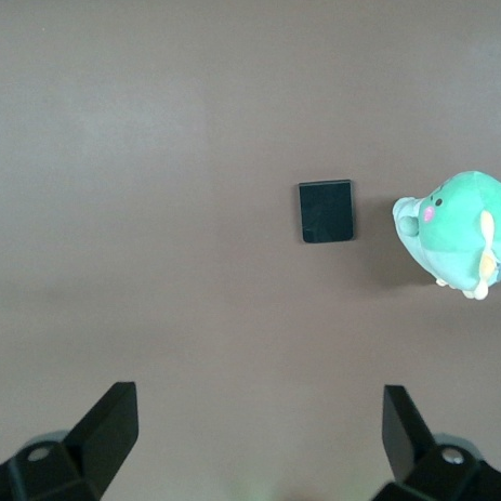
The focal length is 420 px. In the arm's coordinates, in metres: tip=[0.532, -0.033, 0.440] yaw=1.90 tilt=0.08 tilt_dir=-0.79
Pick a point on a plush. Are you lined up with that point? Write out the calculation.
Plush: at (463, 231)
Going straight down, the gripper lands at: (304, 238)
Offset right in the image ≈ 0.160 m
Offset up in the image ≈ 0.032 m
Image right, in the arm's axes = (cos(yaw), sin(yaw)) = (cos(1.90), sin(1.90)) = (-0.323, 0.946)
Image up, in the arm's axes = (-sin(yaw), cos(yaw)) = (-0.946, -0.323)
Move = offset right × image right + offset up × image up = 0.160 × (-0.323, 0.946) + 0.032 × (-0.946, -0.323) = (-0.082, 0.141) m
Target = tip + move = (0.532, -0.033) + (-0.082, 0.141) = (0.450, 0.108) m
Distance to move = √((-0.082)² + 0.141²) = 0.163 m
Lined up (within 0.02 m)? 0.163 ≥ 0.02, so no
